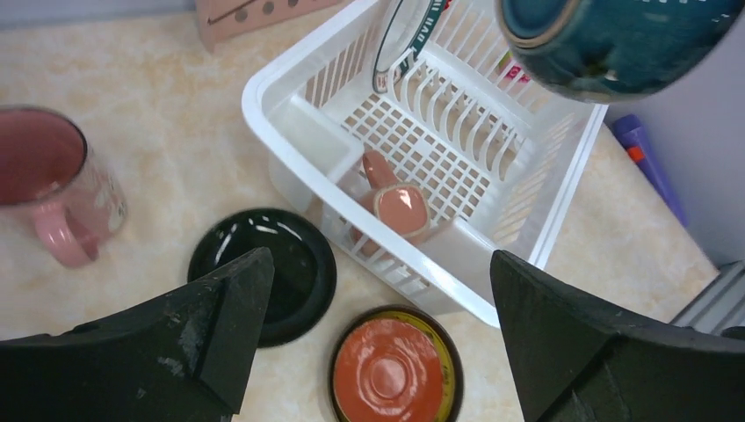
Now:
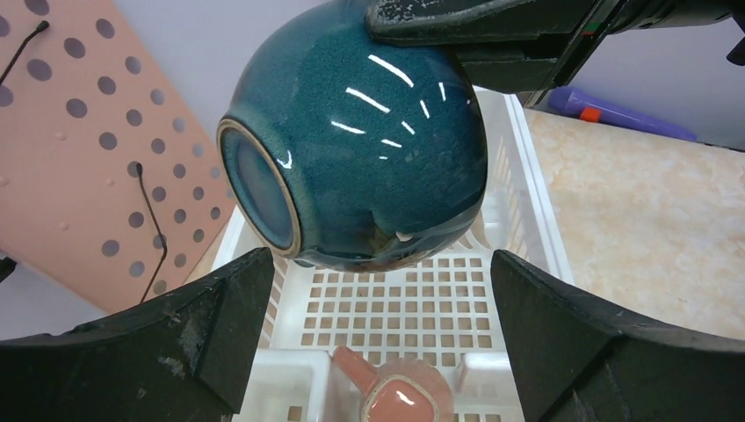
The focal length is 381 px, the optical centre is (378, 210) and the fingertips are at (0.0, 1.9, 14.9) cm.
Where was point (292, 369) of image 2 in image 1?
[332, 140]
